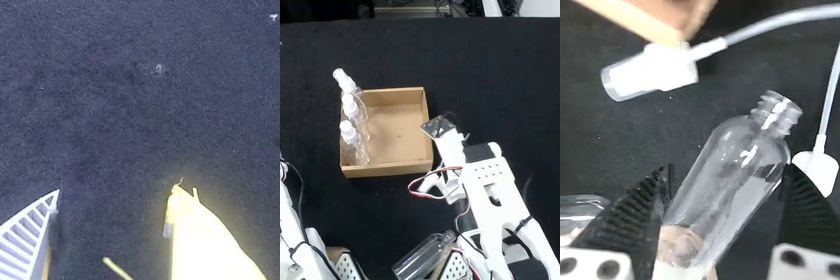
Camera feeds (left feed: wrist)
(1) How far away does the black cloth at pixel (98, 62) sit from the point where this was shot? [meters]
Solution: 0.234 m
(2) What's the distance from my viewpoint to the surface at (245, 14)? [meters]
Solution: 0.325 m
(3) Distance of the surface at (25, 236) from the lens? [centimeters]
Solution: 10.4 cm
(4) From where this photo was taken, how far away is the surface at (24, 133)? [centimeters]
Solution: 18.9 cm
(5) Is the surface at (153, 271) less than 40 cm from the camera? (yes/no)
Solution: Yes
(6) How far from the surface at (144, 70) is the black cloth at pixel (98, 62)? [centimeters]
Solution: 3.4 cm
